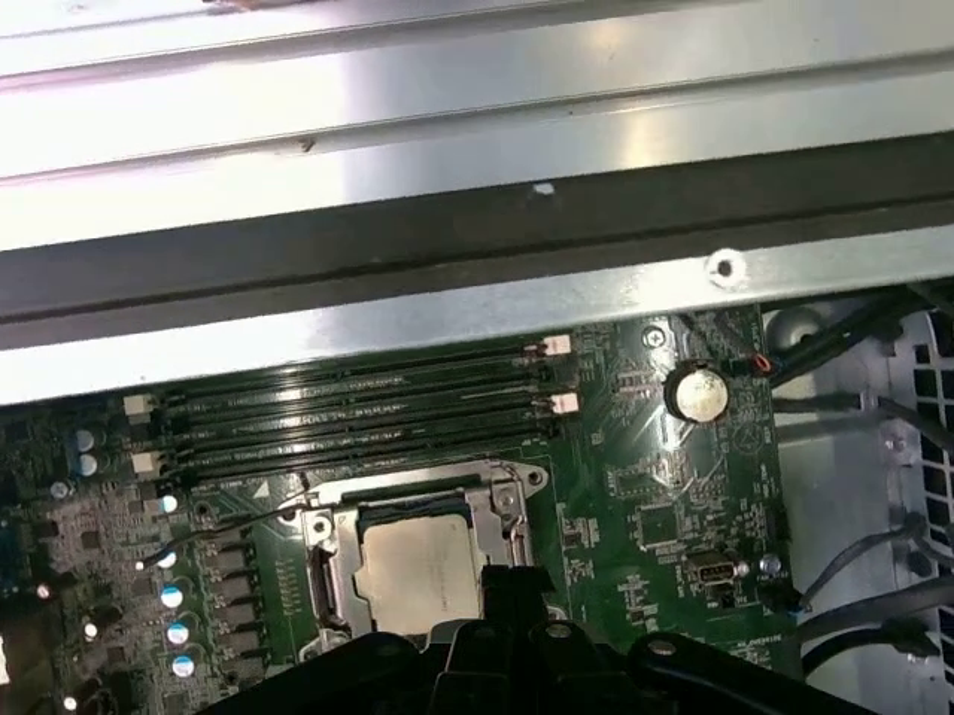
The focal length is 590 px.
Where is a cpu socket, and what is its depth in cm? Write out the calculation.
Pixel: (398, 542)
Opposite edges: (308, 570), (528, 541)
Span in pixels = √((528 − 308)² + (570 − 541)²) = 222 px
Physical span ≈ 8.4 cm
Depth = focal length × physical span / span in pixels = 590 × 8.4 / 222 = 22.3 cm
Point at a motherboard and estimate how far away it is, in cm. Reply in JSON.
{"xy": [206, 532], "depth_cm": 22.3}
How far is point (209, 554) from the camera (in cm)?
22.6
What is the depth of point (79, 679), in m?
0.225
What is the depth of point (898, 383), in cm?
24.9
